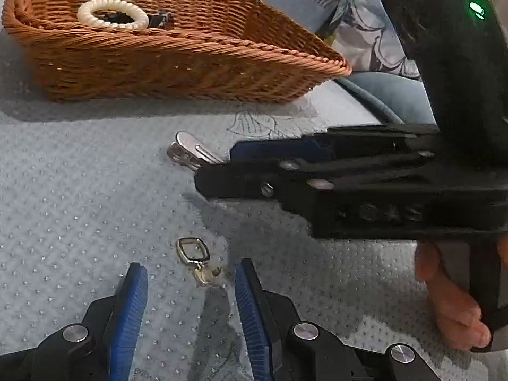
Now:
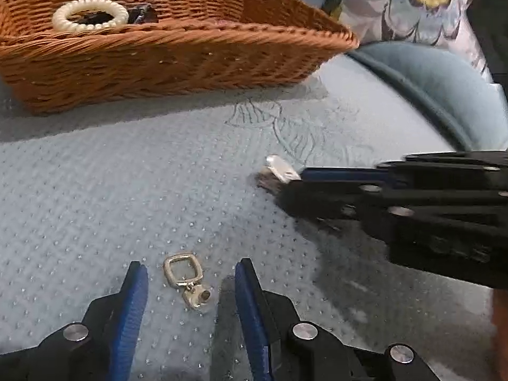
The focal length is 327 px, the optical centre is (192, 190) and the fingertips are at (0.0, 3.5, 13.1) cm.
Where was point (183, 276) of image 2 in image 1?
[192, 257]
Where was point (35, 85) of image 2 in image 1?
[60, 72]
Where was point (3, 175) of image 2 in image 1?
[22, 152]
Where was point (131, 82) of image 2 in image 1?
[146, 82]
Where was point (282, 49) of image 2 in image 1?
[283, 68]
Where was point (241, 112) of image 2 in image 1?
[240, 121]
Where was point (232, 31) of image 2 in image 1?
[244, 48]
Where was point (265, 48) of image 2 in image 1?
[269, 66]
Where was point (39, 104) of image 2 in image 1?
[58, 91]
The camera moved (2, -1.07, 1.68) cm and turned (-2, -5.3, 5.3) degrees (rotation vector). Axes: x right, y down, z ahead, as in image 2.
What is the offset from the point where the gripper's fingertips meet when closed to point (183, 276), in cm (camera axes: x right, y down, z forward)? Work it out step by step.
Match in image 1: (192, 257)
Lens distortion: small
Without the rotation = (192, 257) rotated by (2, 5.3, -5.3) degrees = (228, 244)
Parallax in x = 228 - 183 = 45 px
Pixels from centre = 228 - 192 = 36 px
Depth = (focal length × move right - pixels from centre × move ahead) / parallax = (327 × 2 - 36 × 1.68) / 45 = (654 - 60.48) / 45 = 593.52 / 45 = 13.2 cm
Right of the camera = (x - centre x) × depth / focal length = (183 - 192) × 13.2 / 327 = -0.4 cm
Down from the camera = (y - centre y) × depth / focal length = (276 - 190) × 13.2 / 327 = 3.5 cm
Offset = (right, down, depth) - fingertips = (-0.4, 3.5, 13.2) - (0.0, 3.5, 13.1) = (-0.4, 0.0, 0.1) cm
Between the fingers? yes
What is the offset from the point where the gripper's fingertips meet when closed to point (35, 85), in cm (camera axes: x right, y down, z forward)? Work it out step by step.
Match in image 1: (60, 72)
Lens distortion: too large to triangulate
Estimated depth ≈ 16.2 cm
Right of the camera ≈ -8.8 cm
Down from the camera ≈ -5.9 cm
Offset = (right, down, depth) - fingertips = (-8.8, -5.9, 16.2) - (0.0, 3.5, 13.1) = (-8.8, -9.4, 3.1) cm
Between the fingers? no
